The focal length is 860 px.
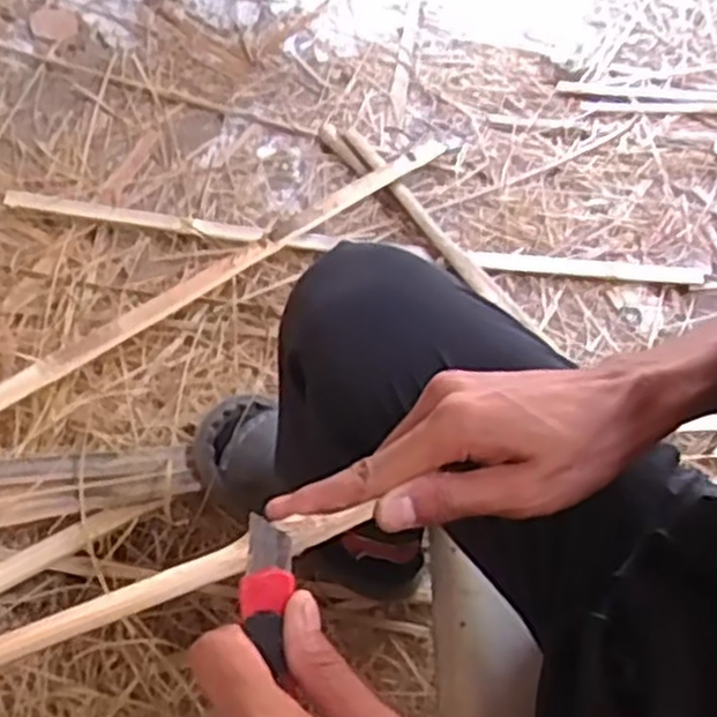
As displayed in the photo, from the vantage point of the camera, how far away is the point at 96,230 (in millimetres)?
1117

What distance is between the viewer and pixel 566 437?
384 millimetres

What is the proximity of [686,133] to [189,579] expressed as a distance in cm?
109.6

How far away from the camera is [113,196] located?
1.145 metres

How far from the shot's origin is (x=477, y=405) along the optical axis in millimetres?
383

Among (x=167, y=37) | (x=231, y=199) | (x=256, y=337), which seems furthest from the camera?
(x=167, y=37)

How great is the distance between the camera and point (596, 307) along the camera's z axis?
1.105 metres

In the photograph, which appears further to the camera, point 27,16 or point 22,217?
point 27,16

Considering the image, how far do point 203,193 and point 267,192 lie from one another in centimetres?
8.5

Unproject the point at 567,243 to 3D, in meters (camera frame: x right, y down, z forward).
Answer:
(0.276, -0.152, 1.137)

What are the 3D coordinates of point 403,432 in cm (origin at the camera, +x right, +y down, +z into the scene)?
(2.1, 3.5, 40.3)

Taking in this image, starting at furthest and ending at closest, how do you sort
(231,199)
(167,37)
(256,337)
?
(167,37) > (231,199) > (256,337)

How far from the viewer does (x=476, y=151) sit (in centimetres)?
120.4

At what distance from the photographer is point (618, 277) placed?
1.126 metres

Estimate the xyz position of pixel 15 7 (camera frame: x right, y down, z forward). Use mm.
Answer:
(-500, -512, 1302)

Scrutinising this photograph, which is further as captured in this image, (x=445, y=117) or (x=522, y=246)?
(x=445, y=117)

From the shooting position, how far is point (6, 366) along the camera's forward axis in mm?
979

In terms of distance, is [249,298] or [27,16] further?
[27,16]

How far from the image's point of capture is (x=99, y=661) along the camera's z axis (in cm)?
84.1

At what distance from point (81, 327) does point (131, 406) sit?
150mm

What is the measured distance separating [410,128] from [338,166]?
0.140 metres

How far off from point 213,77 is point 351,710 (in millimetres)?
1098

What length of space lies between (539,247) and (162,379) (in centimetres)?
51.2
